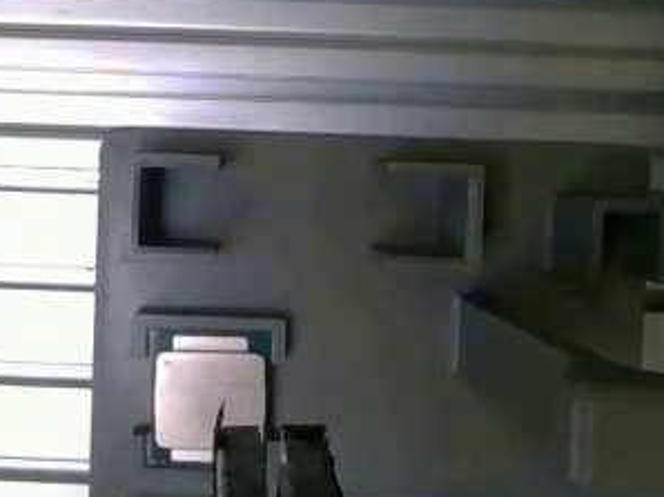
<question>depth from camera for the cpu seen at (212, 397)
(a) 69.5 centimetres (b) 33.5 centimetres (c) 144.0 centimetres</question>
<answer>b</answer>
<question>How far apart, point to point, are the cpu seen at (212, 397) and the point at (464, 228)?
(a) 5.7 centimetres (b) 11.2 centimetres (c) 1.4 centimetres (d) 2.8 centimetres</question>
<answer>b</answer>
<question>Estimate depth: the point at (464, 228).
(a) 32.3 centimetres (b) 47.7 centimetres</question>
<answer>a</answer>
